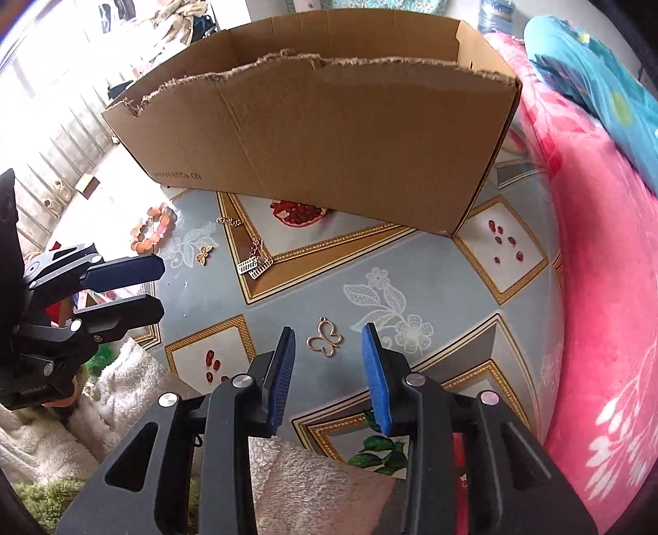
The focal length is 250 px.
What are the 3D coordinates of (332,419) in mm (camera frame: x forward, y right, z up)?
(119, 3, -79)

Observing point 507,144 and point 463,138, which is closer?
point 463,138

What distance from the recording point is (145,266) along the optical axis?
0.400 feet

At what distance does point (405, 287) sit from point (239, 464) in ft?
0.41

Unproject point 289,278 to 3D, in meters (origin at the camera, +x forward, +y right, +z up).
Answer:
(0.157, -0.023, -0.004)

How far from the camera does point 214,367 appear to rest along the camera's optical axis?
5.42 inches

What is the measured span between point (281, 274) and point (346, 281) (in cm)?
4.2

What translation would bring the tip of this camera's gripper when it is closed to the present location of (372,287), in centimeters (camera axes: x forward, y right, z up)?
(1.8, 2.7, 2.7)

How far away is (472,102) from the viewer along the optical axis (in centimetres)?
6.9

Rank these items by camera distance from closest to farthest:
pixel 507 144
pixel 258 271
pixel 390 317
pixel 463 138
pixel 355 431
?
pixel 463 138, pixel 355 431, pixel 390 317, pixel 258 271, pixel 507 144

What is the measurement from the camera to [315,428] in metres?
0.12

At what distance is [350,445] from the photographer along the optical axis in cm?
11.1

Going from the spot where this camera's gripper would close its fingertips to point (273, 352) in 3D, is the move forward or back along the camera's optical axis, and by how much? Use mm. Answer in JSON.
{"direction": "back", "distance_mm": 30}

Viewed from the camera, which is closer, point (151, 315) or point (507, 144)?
point (151, 315)

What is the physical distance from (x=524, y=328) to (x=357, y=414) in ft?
0.38

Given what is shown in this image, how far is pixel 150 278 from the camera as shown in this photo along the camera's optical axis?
12.7cm

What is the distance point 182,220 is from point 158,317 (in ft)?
0.39

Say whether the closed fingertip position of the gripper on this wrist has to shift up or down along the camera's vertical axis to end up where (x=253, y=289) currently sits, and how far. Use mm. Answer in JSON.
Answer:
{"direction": "up", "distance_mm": 25}

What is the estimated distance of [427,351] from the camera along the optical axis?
12.7cm

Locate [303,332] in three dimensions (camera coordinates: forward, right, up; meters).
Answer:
(0.142, -0.013, -0.035)

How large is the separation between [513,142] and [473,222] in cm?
14.5

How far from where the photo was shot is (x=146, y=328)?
15.5cm

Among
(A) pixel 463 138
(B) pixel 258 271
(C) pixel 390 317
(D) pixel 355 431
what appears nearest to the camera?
(A) pixel 463 138

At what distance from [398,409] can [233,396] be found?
5.2cm

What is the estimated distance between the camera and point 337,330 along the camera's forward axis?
0.14 meters

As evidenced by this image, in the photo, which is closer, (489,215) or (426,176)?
(426,176)

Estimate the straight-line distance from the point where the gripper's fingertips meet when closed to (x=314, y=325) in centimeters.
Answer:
1.7
